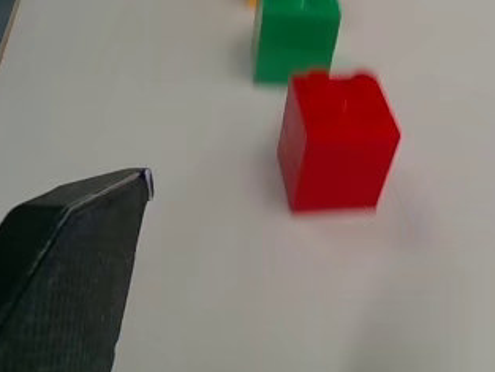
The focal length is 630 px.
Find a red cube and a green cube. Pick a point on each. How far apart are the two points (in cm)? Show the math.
Red cube: pixel (340, 135), depth: about 18.0 cm
Green cube: pixel (298, 19), depth: about 22.9 cm
Difference in the image plane: about 4.6 cm
Depth difference = 22.9 - 18.0 = 4.9 cm
Straight-line distance = sqrt(difference in the image plane^2 + depth difference^2) = sqrt(4.6^2 + 4.9^2) = 6.7 cm
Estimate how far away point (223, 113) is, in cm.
23.3
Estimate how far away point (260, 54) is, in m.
0.237
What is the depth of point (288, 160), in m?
0.203
